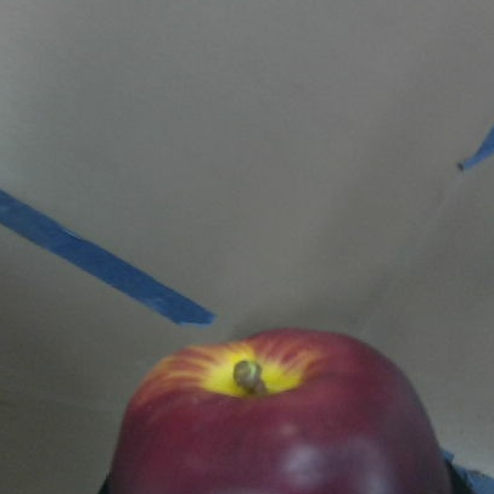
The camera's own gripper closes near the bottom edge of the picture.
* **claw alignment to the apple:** left 0 centimetres, up 2 centimetres
